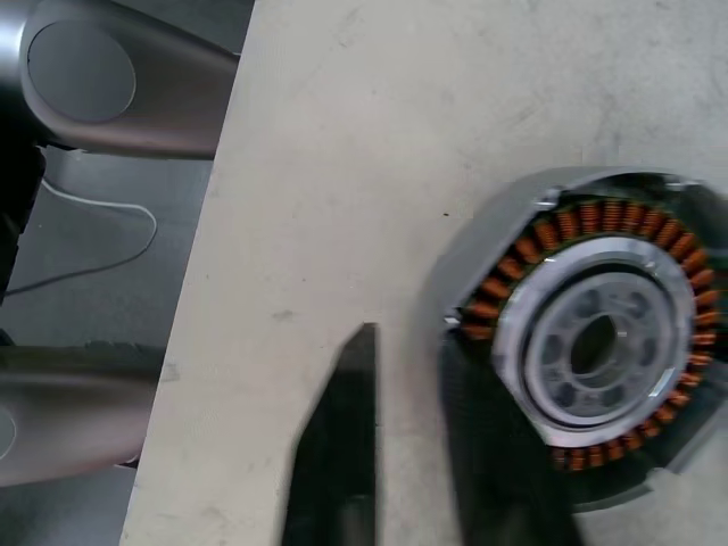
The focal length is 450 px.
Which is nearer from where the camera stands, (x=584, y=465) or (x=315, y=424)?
(x=315, y=424)

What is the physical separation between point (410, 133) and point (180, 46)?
0.229 meters

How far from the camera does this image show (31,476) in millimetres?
318

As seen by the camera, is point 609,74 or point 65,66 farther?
point 65,66

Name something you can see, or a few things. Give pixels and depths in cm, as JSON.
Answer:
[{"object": "copper windings", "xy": [535, 245], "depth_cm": 9.5}]

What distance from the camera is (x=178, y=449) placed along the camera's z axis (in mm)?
120

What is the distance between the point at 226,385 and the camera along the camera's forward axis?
119 millimetres

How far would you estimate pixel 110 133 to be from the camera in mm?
267

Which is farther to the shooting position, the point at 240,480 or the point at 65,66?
the point at 65,66

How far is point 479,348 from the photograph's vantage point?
3.79 inches

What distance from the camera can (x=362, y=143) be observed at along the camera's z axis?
118mm

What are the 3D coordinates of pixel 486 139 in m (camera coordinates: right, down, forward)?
(0.034, -0.036, 0.119)

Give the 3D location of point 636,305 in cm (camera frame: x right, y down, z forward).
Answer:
(6.3, 0.7, 10.2)

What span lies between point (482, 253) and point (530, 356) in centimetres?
2.5

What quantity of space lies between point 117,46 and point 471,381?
28.0 centimetres

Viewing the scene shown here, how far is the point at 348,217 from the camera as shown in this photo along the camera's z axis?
118 millimetres

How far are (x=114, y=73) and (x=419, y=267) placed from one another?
238mm

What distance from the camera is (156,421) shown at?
4.69 inches
